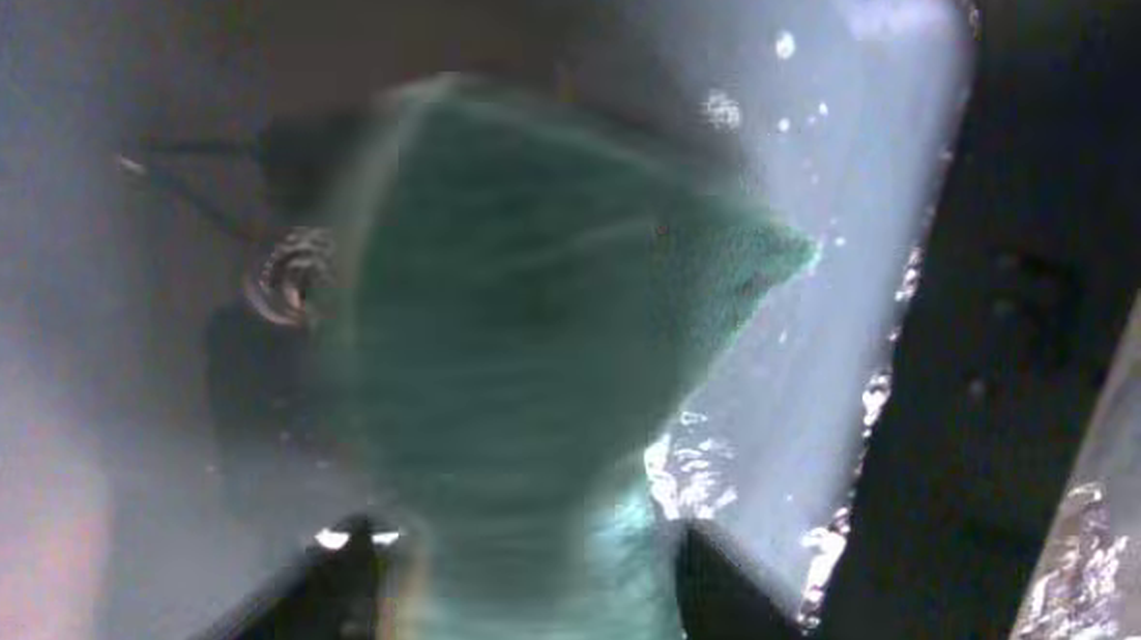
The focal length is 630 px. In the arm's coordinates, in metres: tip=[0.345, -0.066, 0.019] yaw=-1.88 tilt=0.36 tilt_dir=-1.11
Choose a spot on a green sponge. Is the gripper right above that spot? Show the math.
Green sponge: pixel (542, 347)
Where the gripper would land: (490, 485)
Offset right in the image: about 0.009 m
Offset up in the image: about 0.026 m
Image right, in the arm's axes = (cos(yaw), sin(yaw)) = (cos(-1.88), sin(-1.88)) = (-0.304, -0.953)
Image up, in the arm's axes = (-sin(yaw), cos(yaw)) = (0.953, -0.304)
Move = offset right * image right + offset up * image up = 0.009 * (-0.304, -0.953) + 0.026 * (0.953, -0.304) = (0.022, -0.016) m
Goal = tip + move = (0.345, -0.066) + (0.022, -0.016) = (0.367, -0.082) m
Length of the move = sqrt(0.022^2 + (-0.016)^2) = 0.027 m
Lined up (within 0.02 m)? 0.027 >= 0.02, so no
